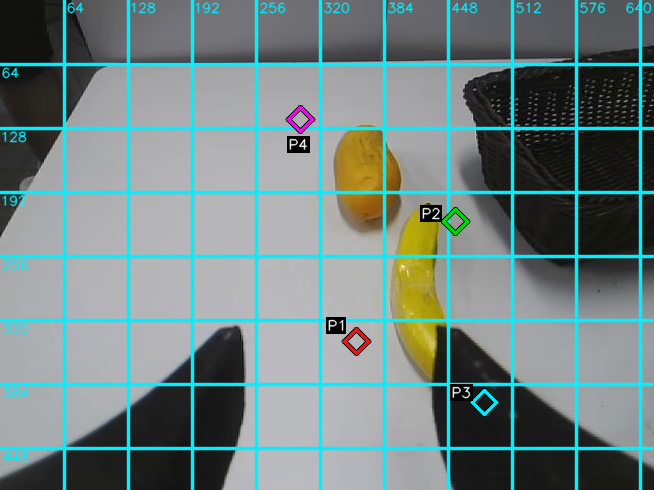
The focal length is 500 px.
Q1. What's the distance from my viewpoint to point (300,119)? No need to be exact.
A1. approx. 523 mm

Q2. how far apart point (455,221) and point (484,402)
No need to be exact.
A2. approx. 344 mm

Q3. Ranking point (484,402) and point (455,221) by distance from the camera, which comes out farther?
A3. point (455,221)

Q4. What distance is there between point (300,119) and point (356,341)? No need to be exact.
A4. approx. 268 mm

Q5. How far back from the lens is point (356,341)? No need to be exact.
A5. approx. 339 mm

